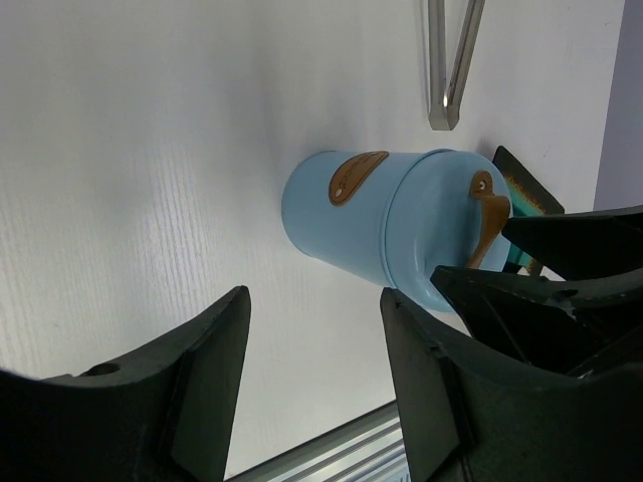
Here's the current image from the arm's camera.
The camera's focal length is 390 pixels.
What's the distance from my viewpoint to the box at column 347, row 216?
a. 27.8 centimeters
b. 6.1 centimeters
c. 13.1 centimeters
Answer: a
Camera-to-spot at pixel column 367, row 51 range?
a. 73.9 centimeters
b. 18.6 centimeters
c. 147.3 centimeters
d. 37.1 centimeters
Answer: d
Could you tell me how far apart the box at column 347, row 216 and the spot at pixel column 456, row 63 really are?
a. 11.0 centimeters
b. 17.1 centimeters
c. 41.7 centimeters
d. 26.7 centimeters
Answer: d
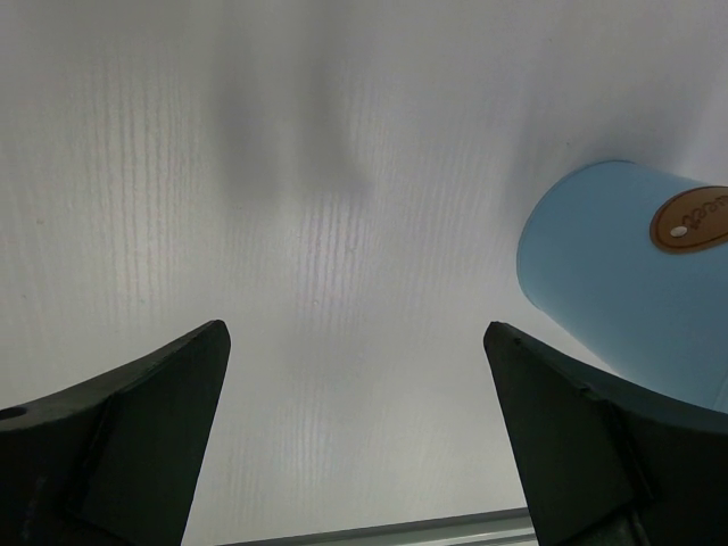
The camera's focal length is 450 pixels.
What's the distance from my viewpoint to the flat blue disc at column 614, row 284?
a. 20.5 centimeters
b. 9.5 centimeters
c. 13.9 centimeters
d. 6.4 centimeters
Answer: a
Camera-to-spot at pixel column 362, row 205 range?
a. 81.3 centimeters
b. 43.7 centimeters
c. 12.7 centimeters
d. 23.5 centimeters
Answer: d
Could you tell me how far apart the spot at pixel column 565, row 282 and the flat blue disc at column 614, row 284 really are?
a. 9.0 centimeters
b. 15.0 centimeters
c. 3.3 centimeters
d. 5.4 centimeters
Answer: c
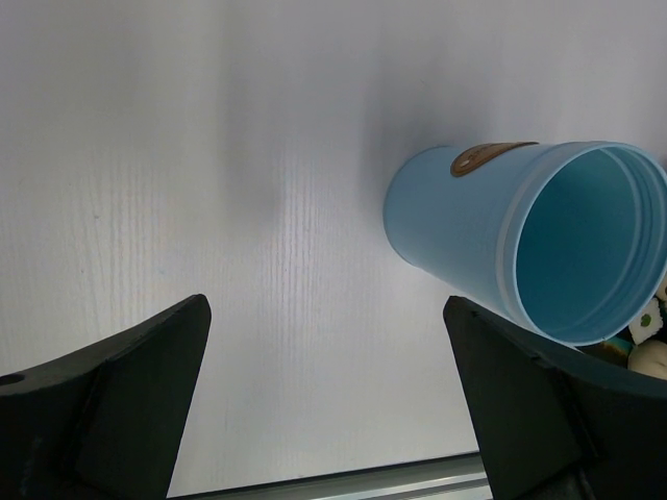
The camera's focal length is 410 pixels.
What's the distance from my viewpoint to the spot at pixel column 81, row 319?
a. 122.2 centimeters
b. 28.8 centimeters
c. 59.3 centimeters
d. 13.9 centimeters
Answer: b
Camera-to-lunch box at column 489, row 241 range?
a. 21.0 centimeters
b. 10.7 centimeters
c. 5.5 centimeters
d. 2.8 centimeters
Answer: a
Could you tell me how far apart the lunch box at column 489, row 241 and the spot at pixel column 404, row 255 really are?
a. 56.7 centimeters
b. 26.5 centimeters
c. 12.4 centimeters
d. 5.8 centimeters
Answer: c
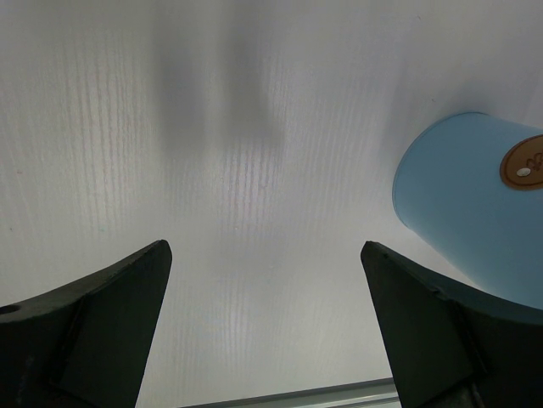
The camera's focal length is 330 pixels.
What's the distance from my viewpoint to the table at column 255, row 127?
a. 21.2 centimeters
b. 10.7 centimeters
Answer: a
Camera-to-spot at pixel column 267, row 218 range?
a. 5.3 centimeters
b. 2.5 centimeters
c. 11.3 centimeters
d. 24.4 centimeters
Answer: d
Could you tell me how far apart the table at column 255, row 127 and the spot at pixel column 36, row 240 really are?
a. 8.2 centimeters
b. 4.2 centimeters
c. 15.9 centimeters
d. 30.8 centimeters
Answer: c
